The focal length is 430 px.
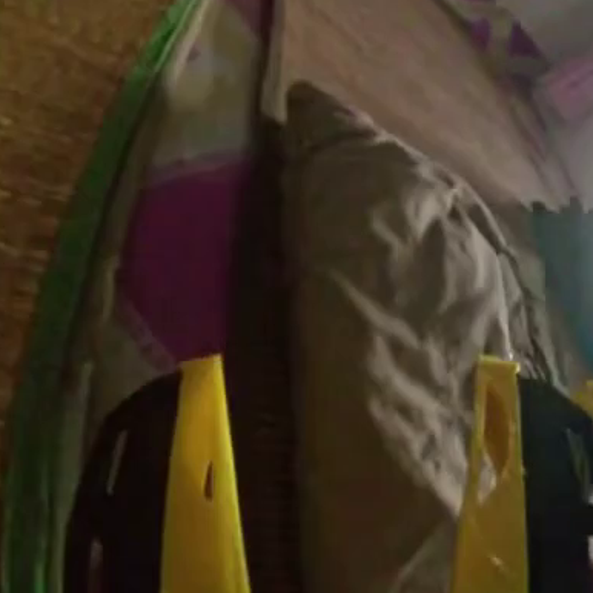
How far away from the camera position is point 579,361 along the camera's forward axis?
0.76m

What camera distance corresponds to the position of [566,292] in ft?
2.73

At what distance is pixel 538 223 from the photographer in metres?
0.95

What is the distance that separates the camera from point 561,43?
7.092ft

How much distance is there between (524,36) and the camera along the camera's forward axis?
216.2cm

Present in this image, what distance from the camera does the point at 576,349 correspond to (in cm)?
78.2

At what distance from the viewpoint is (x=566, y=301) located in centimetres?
82.9

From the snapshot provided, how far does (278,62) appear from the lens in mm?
520
